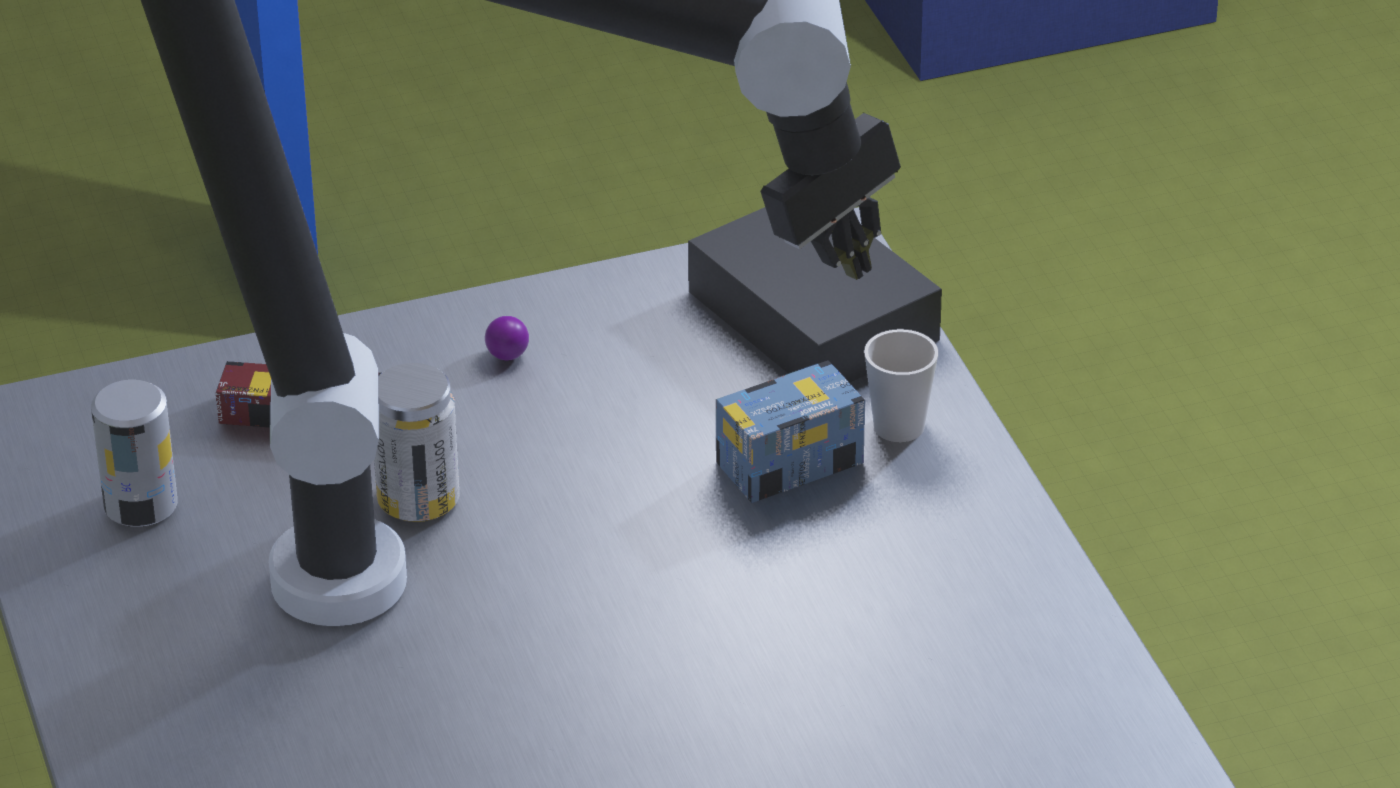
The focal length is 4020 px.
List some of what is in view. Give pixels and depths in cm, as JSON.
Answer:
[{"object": "box", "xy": [790, 431], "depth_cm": 358.0}, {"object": "jar", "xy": [416, 443], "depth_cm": 352.7}]

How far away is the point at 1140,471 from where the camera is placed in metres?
4.976

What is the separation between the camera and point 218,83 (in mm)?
3153

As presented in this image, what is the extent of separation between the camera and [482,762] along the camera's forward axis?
10.982 feet

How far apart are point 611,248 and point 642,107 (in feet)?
1.094

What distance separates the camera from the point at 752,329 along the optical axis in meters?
3.779

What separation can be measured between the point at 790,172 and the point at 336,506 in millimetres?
497

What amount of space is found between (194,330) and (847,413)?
1.796 meters

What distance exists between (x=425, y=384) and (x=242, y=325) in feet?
5.661

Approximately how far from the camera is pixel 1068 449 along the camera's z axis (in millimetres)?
5011

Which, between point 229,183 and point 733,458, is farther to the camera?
point 733,458

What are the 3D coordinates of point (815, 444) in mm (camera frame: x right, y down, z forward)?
(104, 45, 3605)

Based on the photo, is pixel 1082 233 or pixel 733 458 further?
pixel 1082 233

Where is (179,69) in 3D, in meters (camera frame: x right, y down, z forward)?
(-0.407, -0.254, 3.147)

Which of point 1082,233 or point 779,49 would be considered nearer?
point 779,49

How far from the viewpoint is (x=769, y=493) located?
3611mm

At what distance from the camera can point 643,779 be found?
333.0 cm

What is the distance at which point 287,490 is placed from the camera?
3626 mm
